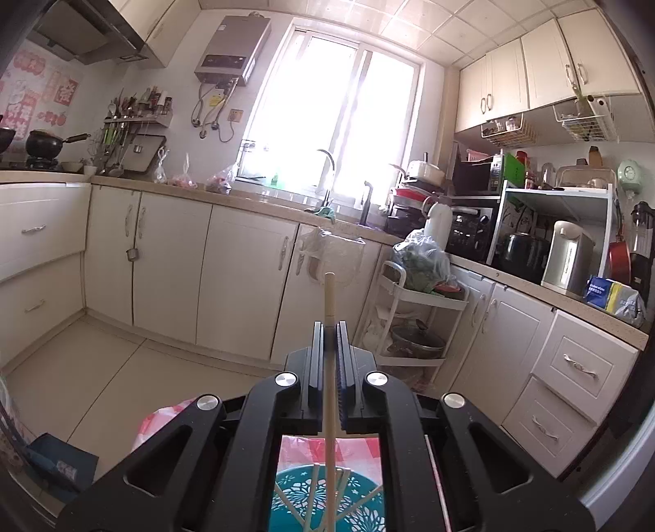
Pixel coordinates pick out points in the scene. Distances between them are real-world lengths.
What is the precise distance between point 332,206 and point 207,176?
31.95 inches

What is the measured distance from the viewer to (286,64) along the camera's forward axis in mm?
1367

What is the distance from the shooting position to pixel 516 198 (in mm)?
1011

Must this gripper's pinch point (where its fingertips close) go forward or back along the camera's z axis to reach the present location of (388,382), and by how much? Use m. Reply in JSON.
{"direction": "back", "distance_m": 0.056}

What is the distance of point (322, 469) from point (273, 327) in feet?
3.095

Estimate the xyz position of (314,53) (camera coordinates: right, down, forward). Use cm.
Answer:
(-8.5, -158.5, 138.6)

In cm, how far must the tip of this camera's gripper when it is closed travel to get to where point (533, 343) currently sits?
84.1

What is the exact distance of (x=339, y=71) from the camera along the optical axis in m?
1.444

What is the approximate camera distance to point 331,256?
919mm

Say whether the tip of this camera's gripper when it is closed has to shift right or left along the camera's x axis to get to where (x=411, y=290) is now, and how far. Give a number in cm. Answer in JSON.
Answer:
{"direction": "right", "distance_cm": 30.9}

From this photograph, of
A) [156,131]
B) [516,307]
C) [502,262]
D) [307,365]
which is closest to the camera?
[307,365]

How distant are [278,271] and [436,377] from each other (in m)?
0.876

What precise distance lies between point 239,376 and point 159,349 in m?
0.437

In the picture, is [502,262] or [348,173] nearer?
[502,262]

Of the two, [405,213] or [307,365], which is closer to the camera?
[307,365]

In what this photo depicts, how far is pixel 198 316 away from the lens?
1.031 metres

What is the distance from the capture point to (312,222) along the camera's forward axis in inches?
39.97

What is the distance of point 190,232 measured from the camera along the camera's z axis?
3.093 feet

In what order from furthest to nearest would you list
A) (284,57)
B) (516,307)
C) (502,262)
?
(284,57), (502,262), (516,307)

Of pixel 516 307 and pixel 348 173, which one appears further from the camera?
pixel 348 173

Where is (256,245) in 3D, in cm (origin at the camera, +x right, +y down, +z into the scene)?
(-28.1, -8.5, 100.5)

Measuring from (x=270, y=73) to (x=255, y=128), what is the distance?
17.08 inches

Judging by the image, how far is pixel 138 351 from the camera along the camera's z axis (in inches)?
36.24

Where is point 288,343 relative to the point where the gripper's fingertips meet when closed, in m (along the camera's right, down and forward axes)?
(-0.170, 0.325, 0.991)

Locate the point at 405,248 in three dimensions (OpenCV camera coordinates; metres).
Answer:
(0.303, -0.068, 0.925)

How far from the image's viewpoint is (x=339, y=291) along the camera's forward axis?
1091 millimetres

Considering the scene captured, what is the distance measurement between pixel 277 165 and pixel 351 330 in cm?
109.7
